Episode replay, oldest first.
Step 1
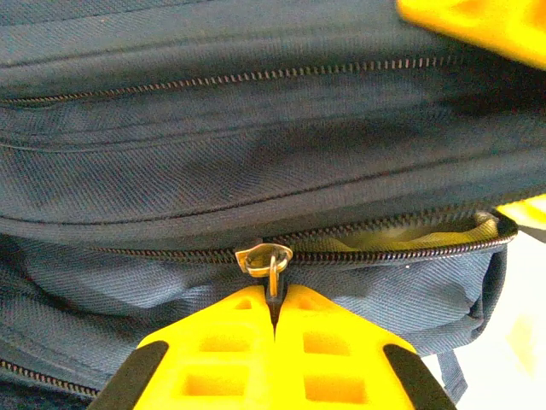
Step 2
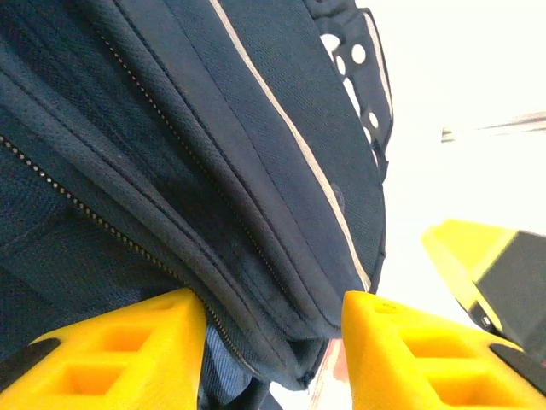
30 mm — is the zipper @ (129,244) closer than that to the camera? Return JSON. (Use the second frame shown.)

{"answer": false}

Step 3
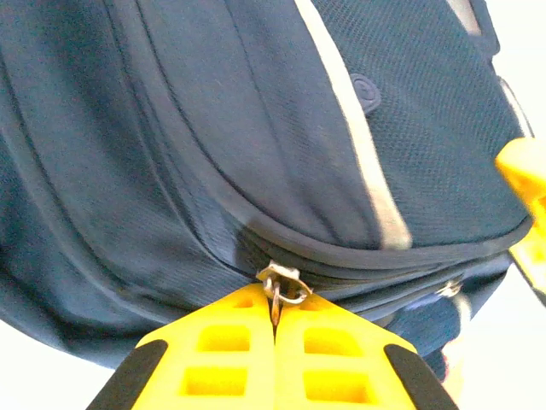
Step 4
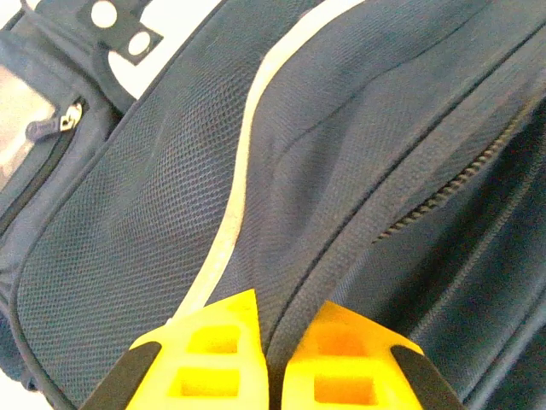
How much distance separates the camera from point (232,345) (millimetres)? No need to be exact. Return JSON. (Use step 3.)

{"answer_mm": 73}

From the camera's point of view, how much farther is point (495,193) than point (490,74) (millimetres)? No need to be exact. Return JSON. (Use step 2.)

{"answer_mm": 96}

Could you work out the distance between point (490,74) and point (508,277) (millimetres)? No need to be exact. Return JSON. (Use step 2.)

{"answer_mm": 593}

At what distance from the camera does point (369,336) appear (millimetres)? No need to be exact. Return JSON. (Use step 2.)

{"answer_mm": 70}

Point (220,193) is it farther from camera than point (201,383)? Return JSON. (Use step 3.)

{"answer": true}

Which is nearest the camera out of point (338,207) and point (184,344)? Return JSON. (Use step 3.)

{"answer": "point (184,344)"}

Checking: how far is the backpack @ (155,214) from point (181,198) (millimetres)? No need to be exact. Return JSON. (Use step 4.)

{"answer_mm": 15}

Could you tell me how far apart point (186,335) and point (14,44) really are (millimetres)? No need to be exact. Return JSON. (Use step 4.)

{"answer_mm": 262}

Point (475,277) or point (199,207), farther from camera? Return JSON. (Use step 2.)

{"answer": "point (475,277)"}

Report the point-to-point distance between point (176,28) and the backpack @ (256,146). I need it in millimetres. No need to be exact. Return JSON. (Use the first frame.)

{"answer_mm": 34}

